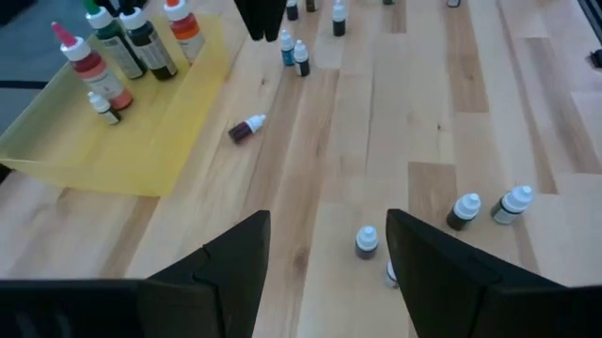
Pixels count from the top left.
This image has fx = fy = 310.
(1) quick check: the green bottle at <109, 32> left or right of the tool tip
Reply in plain English.
Solution: In the photo, the green bottle at <109, 32> is found to the left of the gripper.
(2) Quick sanity check: is the pink-capped bottle at <88, 65> closer than 6 inches to the end effector tips? Yes or no?
Solution: no
(3) is the white cap at <467, 207> on the gripper's right side
Yes or no?
Solution: yes
(4) Looking down the gripper's axis, how far ahead of the tips is the green bottle at <109, 32>? Reply in plain English.
Solution: Looking down the gripper's axis, the fingertips are behind the green bottle at <109, 32> by 13.5 inches.
(5) Vertical offset of the green bottle at <109, 32> w.r.t. gripper axis, tool frame. Reply in plain English.
Solution: In the tool frame, the up-or-down offset from the tool line to the green bottle at <109, 32> is 3.7 inches up.
